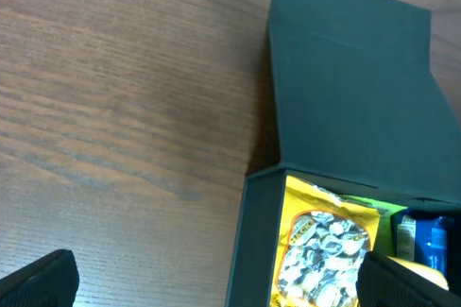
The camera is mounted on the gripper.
1. from the fingertips, is the blue packet at (421, 232) under 18 centimeters away
No
